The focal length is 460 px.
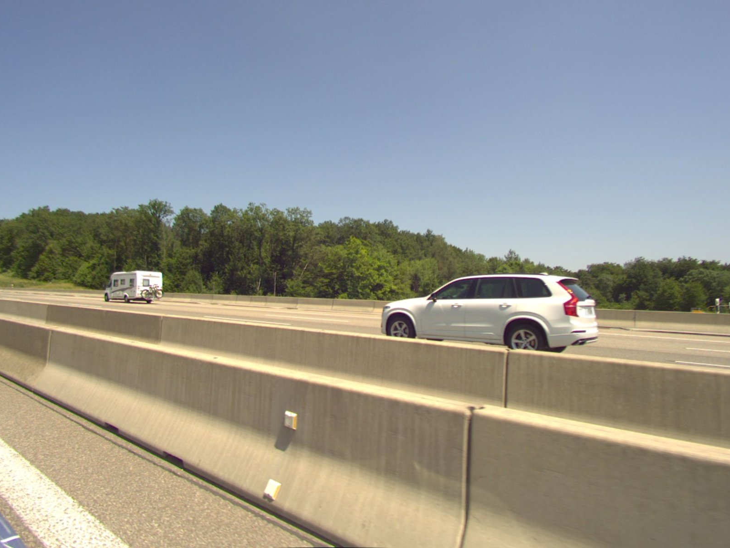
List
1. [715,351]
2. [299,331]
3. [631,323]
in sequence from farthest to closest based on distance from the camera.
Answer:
[299,331], [631,323], [715,351]

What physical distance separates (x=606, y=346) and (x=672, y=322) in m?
1.07

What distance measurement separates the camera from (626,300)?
27.7ft

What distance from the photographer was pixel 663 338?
26.2ft

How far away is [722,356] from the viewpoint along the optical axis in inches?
300

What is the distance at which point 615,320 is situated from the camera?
8.42 metres

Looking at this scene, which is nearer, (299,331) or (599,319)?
(599,319)

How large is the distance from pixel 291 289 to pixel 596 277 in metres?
72.6

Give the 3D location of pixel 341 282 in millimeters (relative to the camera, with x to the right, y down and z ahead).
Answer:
(-4260, 1382, 76994)

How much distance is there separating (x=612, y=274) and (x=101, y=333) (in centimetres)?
1002

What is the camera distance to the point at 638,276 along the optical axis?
27.9 feet

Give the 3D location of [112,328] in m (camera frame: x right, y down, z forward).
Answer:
(-5.05, 1.06, 8.73)

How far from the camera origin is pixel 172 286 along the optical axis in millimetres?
35155

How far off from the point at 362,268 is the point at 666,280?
6007cm

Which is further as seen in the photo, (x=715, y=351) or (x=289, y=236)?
(x=289, y=236)

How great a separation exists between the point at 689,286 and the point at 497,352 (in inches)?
150

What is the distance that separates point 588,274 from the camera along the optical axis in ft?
29.4

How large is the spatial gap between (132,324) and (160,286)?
28580 mm

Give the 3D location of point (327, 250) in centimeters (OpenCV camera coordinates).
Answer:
(-675, -399, 7875)

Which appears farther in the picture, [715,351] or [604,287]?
[604,287]

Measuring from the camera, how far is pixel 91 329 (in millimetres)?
9376

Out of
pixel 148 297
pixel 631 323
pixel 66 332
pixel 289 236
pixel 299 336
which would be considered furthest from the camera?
pixel 289 236

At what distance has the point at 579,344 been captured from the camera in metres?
8.74
